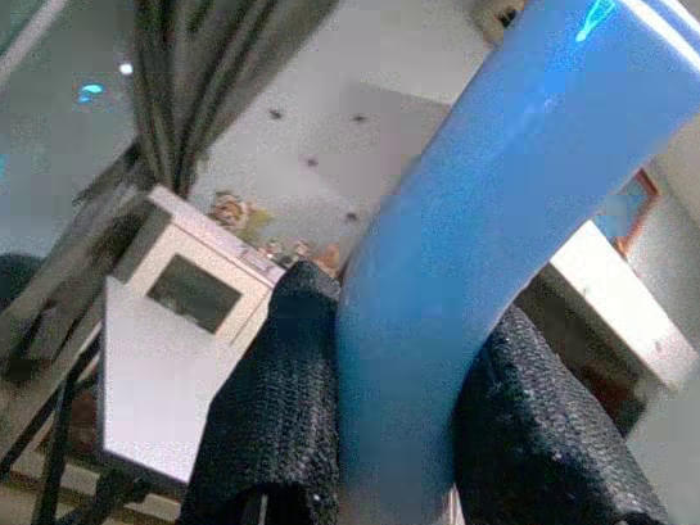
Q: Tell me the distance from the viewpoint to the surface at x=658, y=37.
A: 6.1 cm.
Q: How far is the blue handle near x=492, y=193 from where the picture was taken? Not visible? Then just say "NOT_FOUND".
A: 6.4 cm.
